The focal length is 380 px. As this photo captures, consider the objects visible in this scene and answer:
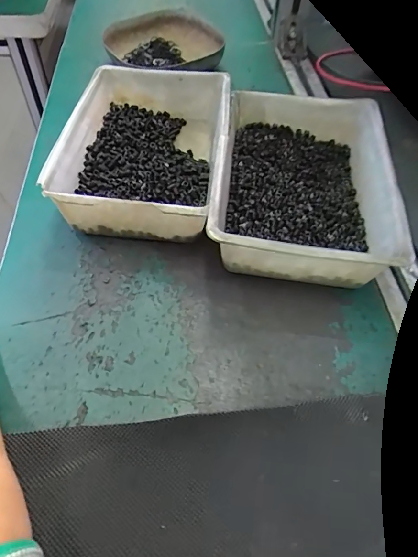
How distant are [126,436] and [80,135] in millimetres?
267

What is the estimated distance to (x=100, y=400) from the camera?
0.799 ft

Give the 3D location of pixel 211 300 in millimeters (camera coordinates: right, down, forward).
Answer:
(2, 17, 290)

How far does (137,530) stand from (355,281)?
21.4cm

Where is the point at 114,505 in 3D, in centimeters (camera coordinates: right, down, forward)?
(-5.2, 12.4, 20.6)

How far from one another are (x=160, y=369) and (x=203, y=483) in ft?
0.248

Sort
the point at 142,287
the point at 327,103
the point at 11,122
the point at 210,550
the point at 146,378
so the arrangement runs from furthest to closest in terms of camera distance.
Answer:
1. the point at 11,122
2. the point at 327,103
3. the point at 142,287
4. the point at 146,378
5. the point at 210,550

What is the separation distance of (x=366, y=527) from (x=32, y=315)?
0.833 ft

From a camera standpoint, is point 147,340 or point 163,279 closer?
point 147,340

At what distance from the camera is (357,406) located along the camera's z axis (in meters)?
0.236

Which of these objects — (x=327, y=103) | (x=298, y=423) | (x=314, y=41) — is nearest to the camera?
(x=298, y=423)

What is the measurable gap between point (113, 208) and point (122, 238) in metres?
0.042

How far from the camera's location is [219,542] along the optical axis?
201mm

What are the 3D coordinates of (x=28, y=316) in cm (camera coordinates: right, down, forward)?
(-13.4, 2.8, 27.9)

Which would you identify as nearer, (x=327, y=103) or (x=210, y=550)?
(x=210, y=550)

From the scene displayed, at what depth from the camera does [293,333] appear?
275 millimetres

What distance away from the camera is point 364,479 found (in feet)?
0.712

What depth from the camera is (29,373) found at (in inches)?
9.97

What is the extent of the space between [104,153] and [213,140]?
0.111 m

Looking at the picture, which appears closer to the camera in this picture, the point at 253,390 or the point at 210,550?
the point at 210,550

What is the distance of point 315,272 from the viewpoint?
277 millimetres

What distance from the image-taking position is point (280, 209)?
0.313m

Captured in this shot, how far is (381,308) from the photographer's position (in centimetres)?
28.6
